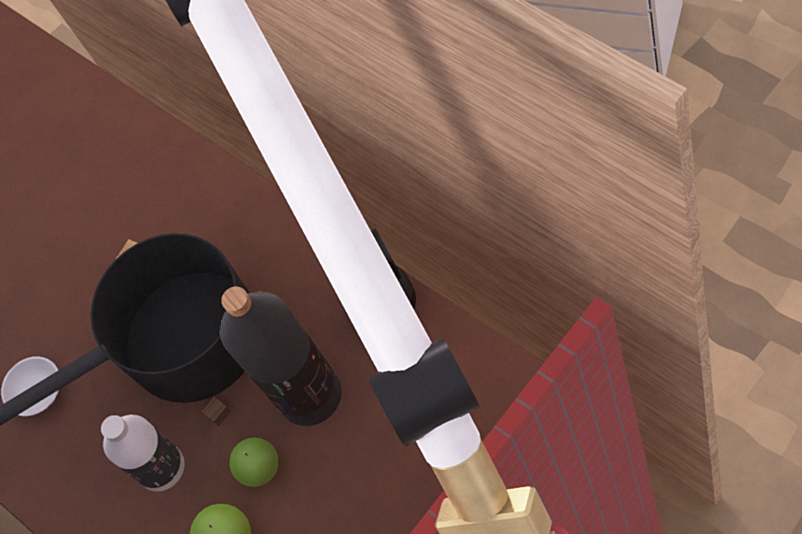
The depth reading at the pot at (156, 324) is 201 cm.
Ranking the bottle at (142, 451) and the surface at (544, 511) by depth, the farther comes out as the bottle at (142, 451).
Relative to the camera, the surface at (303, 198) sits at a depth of 136 cm.
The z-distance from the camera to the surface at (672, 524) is 257 cm.
